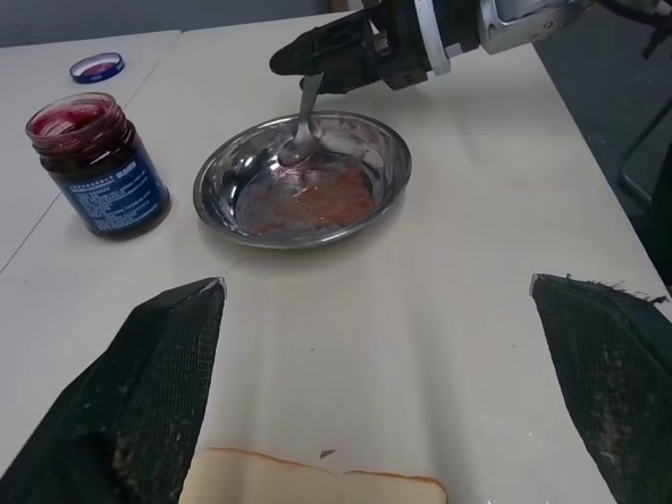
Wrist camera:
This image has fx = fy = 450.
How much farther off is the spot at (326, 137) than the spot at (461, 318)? It's 105 mm deeper.
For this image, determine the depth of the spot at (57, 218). Depth: 328 mm.
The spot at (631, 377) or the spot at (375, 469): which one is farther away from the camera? The spot at (375, 469) is more distant.
